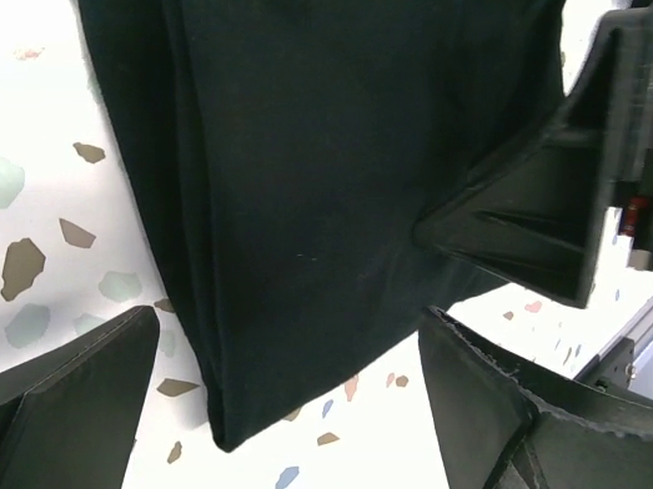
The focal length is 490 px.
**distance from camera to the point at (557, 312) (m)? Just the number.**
0.434

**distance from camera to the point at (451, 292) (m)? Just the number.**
0.284

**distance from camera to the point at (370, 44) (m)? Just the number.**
0.184

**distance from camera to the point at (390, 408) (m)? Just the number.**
0.302

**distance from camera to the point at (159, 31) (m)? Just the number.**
0.156

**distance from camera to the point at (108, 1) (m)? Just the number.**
0.148

